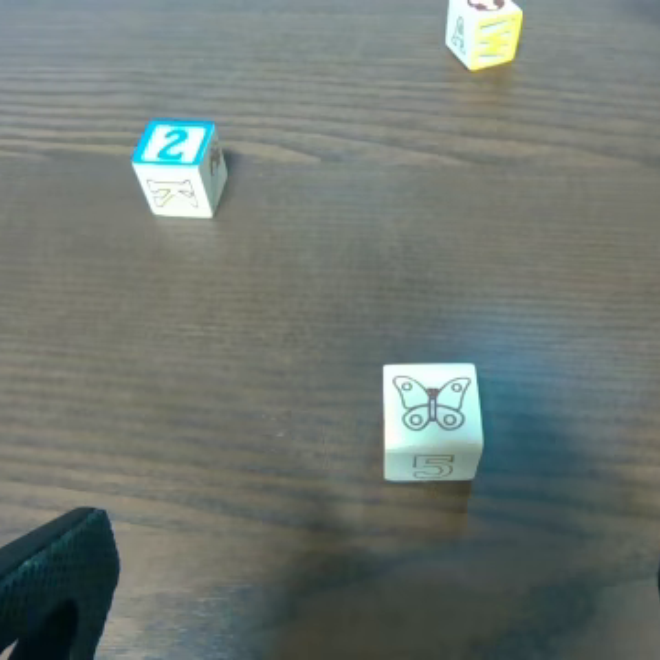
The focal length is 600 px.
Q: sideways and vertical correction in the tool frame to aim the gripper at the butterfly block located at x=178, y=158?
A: Go 8.7cm to the left and 2.7cm up.
